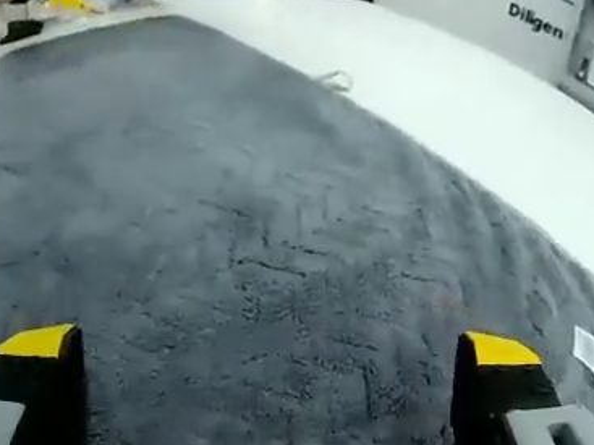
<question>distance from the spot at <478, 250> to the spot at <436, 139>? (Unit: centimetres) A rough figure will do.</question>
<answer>~14 centimetres</answer>
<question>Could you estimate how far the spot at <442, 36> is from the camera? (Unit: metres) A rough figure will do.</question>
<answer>0.78 metres.</answer>
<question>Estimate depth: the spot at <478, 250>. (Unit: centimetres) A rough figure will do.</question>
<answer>Around 20 centimetres.</answer>
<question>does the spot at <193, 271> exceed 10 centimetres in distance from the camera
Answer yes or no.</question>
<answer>yes</answer>
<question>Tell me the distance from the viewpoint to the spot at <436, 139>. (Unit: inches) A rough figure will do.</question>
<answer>Somewhere near 12 inches.</answer>
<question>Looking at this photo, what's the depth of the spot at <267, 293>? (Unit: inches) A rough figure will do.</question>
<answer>Maybe 6 inches.</answer>
